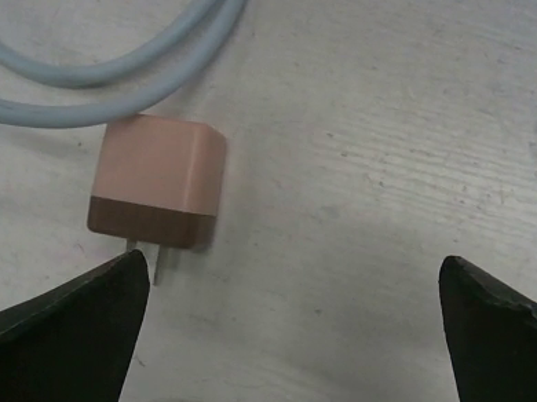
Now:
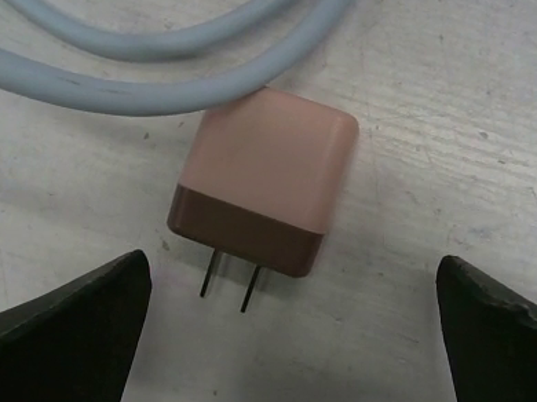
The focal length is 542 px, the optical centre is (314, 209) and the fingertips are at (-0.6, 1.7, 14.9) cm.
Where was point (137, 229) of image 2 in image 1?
[74, 217]
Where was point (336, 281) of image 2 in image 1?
[222, 251]
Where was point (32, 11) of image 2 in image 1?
out of view
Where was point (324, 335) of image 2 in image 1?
[213, 293]
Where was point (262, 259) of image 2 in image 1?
[158, 241]
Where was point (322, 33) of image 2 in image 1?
[201, 65]
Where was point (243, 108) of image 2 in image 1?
[132, 125]
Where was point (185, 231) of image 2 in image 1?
[99, 229]
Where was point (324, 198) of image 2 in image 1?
[196, 191]
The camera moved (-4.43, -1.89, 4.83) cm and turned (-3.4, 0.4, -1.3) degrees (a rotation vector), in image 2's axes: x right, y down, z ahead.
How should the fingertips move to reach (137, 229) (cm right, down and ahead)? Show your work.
Match in image 1: (74, 217)
Lens distortion: small
With the camera's turn undone = (74, 217) rotated by (3.4, -0.4, 1.3) degrees = (69, 179)
Disparity in x = 69 - 137 = -68 px
Pixels from centre = 69 - 314 = -245 px
Depth = (focal length × move right - pixels from centre × move ahead) / disparity = (542 × (-4.43) - (-245) × 4.83) / (-68) = (-2401.06 - (-1183.35)) / (-68) = -1217.71 / (-68) = 17.9 cm
Right of the camera = (x - centre x) × depth / focal length = (137 - 314) × 17.9 / 542 = -5.8 cm
Down from the camera = (y - centre y) × depth / focal length = (229 - 209) × 17.9 / 542 = 0.7 cm
Offset = (right, down, depth) - fingertips = (-5.8, 0.7, 17.9) - (-0.6, 1.7, 14.9) = (-5.2, -1.0, 3.0) cm
Between the fingers? no
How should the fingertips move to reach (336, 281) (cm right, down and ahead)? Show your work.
Match in image 1: (222, 251)
Lens distortion: small
With the camera's turn undone = (222, 251) rotated by (3.4, -0.4, 1.3) degrees = (218, 217)
Disparity in x = 218 - 336 = -118 px
Pixels from centre = 218 - 314 = -96 px
Depth = (focal length × move right - pixels from centre × move ahead) / disparity = (542 × (-4.43) - (-96) × 4.83) / (-118) = (-2401.06 - (-463.68)) / (-118) = -1937.38 / (-118) = 16.4 cm
Right of the camera = (x - centre x) × depth / focal length = (336 - 314) × 16.4 / 542 = 0.7 cm
Down from the camera = (y - centre y) × depth / focal length = (281 - 209) × 16.4 / 542 = 2.2 cm
Offset = (right, down, depth) - fingertips = (0.7, 2.2, 16.4) - (-0.6, 1.7, 14.9) = (1.3, 0.5, 1.5) cm
Between the fingers? maybe
